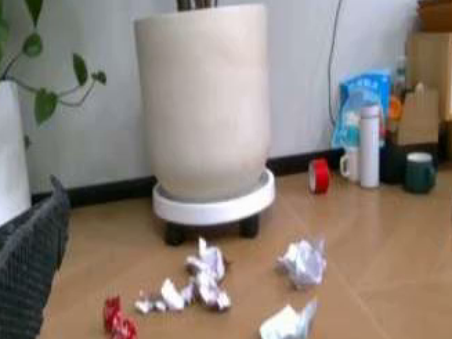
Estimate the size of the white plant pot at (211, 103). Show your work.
Physical span ≈ 35.4 cm
Endpoints: (144, 109), (266, 100)
Span in pixels = √((266 - 144)² + (109 - 100)²) = 122 px
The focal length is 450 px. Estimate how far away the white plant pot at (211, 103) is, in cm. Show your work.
Depth = focal length · physical span / span in pixels = 450 · 35.4 / 122 = 130.6 cm
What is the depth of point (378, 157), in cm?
156.8
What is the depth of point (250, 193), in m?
1.331
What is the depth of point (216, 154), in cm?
123.0
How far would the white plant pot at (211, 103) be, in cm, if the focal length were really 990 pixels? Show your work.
Depth = focal length · physical span / span in pixels = 990 · 35.4 / 122 = 287.3 cm
